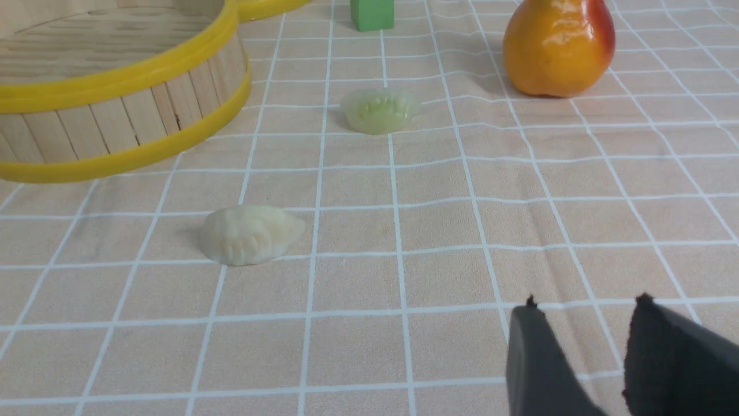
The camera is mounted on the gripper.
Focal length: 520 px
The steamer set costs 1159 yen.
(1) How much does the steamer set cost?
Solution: 1159 yen
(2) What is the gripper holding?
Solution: nothing
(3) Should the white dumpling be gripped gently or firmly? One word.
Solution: gently
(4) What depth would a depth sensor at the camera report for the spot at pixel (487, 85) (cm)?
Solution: Roughly 42.3cm
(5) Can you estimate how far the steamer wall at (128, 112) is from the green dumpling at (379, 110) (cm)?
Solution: Roughly 16.3cm
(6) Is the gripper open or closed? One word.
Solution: open
